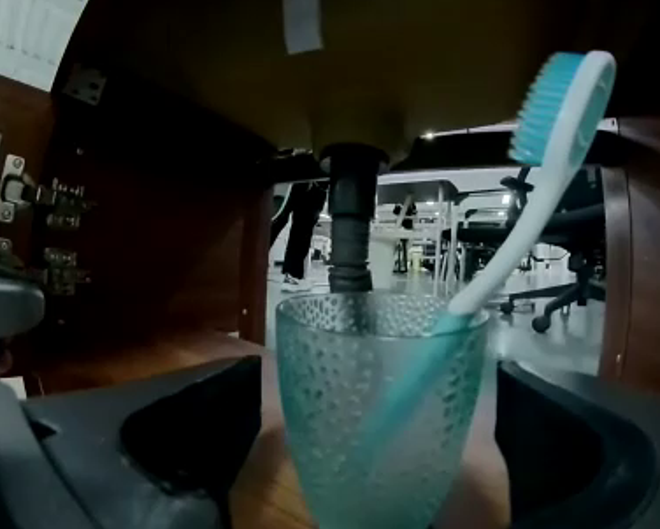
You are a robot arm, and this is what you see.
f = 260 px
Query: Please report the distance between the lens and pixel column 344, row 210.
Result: 19.1 centimeters
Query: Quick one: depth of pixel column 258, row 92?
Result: 19.1 centimeters
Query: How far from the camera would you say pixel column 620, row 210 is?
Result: 19.1 centimeters
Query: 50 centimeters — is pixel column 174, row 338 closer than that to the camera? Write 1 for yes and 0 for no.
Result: 1
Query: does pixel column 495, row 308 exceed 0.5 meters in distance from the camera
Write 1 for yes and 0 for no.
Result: 1
